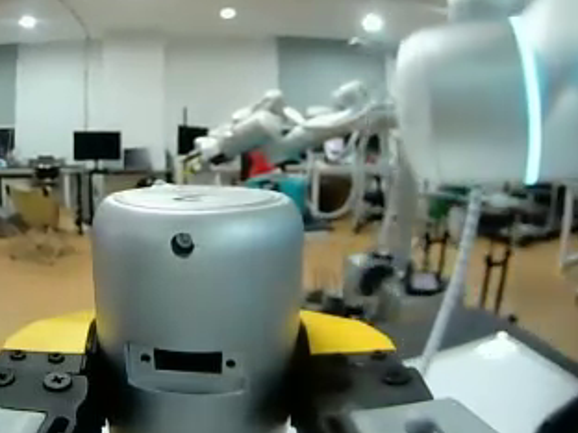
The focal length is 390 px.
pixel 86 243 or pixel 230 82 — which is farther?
pixel 230 82

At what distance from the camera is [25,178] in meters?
3.880

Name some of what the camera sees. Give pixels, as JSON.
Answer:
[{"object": "silver probe", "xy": [197, 265]}]

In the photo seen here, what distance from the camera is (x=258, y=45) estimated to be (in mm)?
4498

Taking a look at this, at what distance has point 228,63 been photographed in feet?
14.574

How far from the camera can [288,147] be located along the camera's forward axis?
1.492m

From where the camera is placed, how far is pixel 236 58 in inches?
175.40

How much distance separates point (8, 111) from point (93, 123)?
46.77 inches

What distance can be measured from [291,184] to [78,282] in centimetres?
207.1

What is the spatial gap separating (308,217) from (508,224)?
3.178 meters

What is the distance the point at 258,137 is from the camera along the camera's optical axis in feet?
4.721

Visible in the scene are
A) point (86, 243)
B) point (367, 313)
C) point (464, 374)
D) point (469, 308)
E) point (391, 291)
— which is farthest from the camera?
point (86, 243)

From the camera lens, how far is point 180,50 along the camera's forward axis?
14.019ft

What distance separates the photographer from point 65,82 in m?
4.015

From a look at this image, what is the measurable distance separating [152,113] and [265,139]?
3368 mm

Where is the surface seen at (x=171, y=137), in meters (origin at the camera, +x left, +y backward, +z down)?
(1.380, -4.413, -0.920)

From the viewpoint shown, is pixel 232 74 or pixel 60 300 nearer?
pixel 60 300

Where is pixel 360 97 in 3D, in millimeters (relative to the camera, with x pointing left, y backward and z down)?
(-267, -1357, -417)
